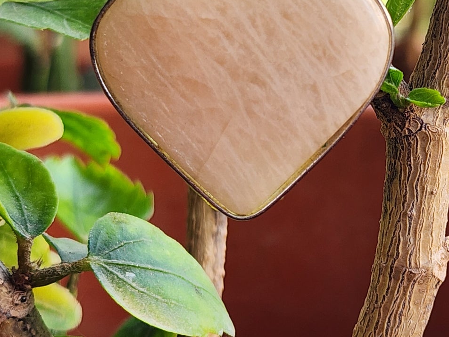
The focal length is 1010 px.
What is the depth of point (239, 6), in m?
0.119
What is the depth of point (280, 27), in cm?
11.9
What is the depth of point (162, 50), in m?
0.120
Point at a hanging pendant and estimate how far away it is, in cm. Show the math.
Pixel: (242, 71)
Endpoints: (101, 80), (389, 58)
Apparent size = √((389 - 101)² + (80 - 58)²) = 289 px
Actual size ≈ 3.4 cm
Distance = focal length · actual size / apparent size = 1010 · 3.4 / 289 = 11.9 cm
